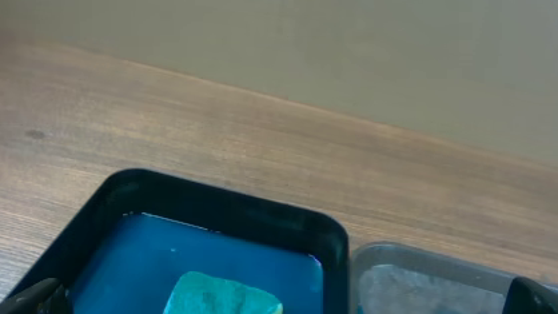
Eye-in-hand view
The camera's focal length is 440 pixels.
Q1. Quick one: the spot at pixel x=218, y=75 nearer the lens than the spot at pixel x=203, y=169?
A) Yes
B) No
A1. B)

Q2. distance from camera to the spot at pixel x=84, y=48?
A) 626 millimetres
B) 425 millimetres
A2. A)

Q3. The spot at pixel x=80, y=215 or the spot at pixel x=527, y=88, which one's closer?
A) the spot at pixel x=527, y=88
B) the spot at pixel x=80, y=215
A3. B)

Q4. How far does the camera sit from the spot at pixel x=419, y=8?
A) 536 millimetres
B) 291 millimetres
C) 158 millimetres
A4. A)

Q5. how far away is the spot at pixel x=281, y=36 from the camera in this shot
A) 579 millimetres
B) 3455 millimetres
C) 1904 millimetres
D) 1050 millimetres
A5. A)

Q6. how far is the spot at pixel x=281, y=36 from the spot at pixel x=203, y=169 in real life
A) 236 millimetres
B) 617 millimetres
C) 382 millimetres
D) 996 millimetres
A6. A)

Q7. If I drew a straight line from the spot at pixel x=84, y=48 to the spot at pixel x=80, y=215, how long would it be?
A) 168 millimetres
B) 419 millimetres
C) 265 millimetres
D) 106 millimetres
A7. B)

